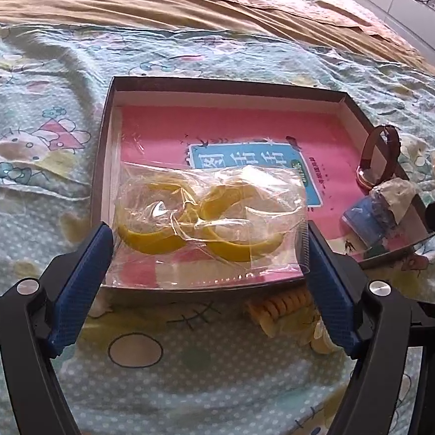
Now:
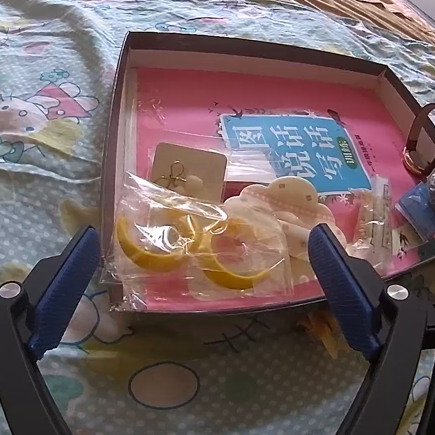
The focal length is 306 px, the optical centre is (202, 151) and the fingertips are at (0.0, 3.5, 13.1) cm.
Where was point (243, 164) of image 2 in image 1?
[204, 184]
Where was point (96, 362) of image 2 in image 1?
[85, 331]
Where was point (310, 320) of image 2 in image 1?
[250, 308]
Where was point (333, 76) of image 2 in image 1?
[295, 105]
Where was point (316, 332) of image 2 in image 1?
[255, 317]
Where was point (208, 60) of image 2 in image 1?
[182, 98]
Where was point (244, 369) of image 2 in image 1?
[200, 344]
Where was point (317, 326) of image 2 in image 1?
[256, 313]
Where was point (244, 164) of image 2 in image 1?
[205, 185]
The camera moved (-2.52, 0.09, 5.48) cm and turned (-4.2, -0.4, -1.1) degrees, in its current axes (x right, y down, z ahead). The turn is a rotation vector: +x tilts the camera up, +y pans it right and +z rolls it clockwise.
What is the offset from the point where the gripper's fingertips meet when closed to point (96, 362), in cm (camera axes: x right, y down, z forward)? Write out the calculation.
In image 1: (85, 331)
Lens distortion: too large to triangulate
Depth ≈ 11.5 cm
Right of the camera ≈ -5.1 cm
Down from the camera ≈ 10.2 cm
Offset = (right, down, depth) - fingertips = (-5.1, 10.2, 11.5) - (0.0, 3.5, 13.1) = (-5.1, 6.7, -1.6) cm
Would the fingertips close on that exact spot? no
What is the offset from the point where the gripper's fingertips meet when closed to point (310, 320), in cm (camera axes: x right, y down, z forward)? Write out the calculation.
In image 1: (250, 308)
Lens distortion: too large to triangulate
Depth ≈ 14.1 cm
Right of the camera ≈ 5.9 cm
Down from the camera ≈ 9.3 cm
Offset = (right, down, depth) - fingertips = (5.9, 9.3, 14.1) - (0.0, 3.5, 13.1) = (5.9, 5.8, 1.0) cm
Would the fingertips close on that exact spot? no
